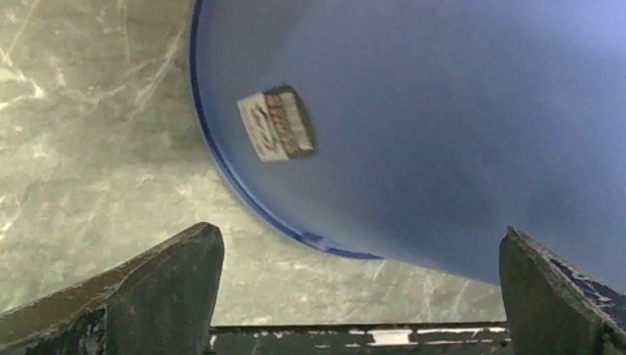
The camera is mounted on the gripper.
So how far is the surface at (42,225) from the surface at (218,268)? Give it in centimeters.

Straight line: 19.3 cm.

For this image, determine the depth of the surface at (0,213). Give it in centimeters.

Maybe 30.2 cm.

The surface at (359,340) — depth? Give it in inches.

Around 15.0 in.

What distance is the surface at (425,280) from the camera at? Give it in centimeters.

It's roughly 40.0 cm from the lens.

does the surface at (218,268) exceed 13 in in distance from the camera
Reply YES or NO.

NO

